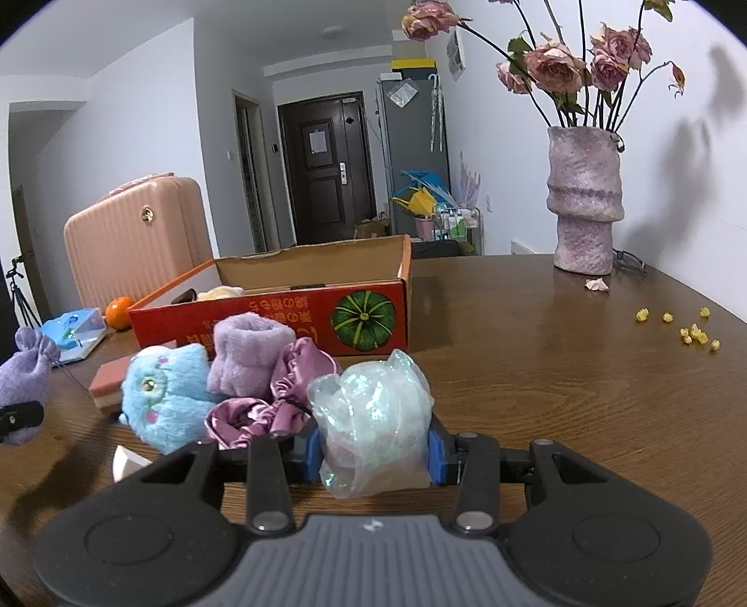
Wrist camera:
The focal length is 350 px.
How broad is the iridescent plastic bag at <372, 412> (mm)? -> Roughly 38 millimetres.
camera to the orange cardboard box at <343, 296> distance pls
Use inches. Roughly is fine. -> Roughly 12 inches.
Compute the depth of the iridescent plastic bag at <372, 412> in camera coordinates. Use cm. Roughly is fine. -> Roughly 12 centimetres.
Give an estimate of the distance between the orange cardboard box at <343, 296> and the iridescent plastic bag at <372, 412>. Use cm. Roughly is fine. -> Roughly 19 centimetres.
